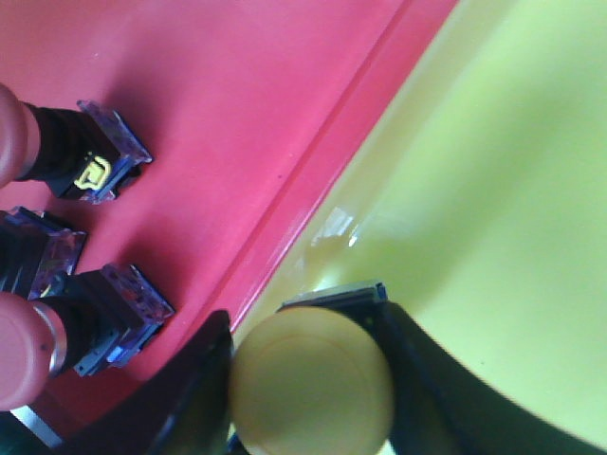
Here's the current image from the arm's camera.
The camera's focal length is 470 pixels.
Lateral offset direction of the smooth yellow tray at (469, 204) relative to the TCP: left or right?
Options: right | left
right
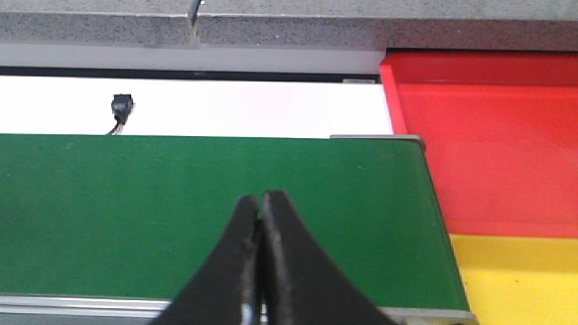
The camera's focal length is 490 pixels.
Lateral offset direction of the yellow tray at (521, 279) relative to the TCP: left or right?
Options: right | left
right
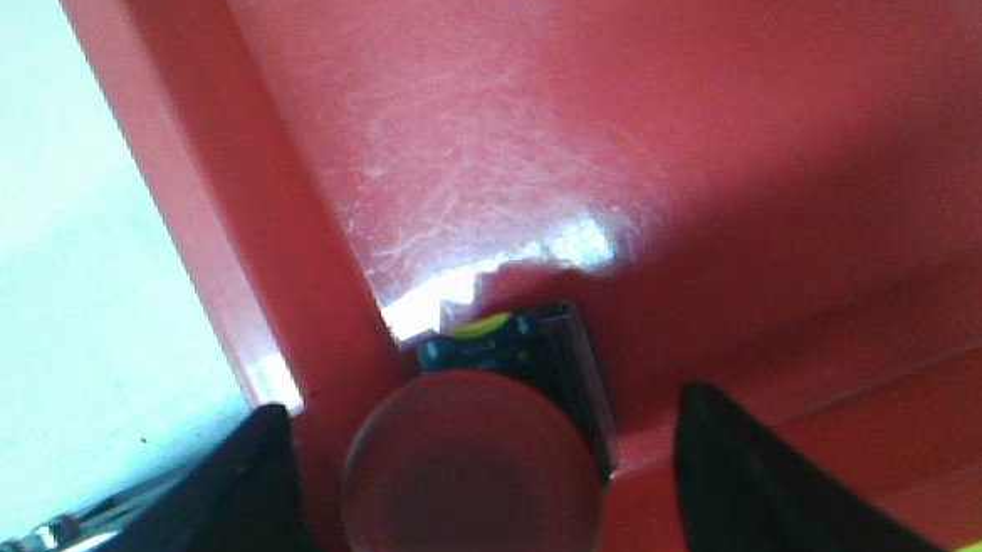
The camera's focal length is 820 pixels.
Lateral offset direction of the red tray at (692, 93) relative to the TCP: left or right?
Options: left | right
right
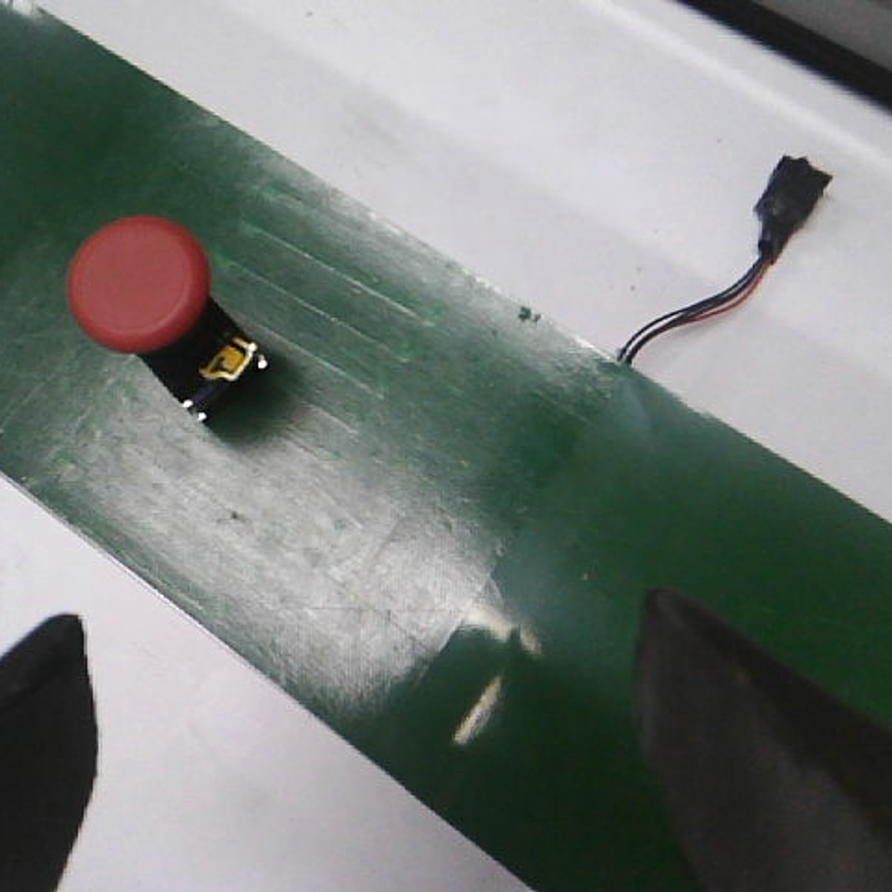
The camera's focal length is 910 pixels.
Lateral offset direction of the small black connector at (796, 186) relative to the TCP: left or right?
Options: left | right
right
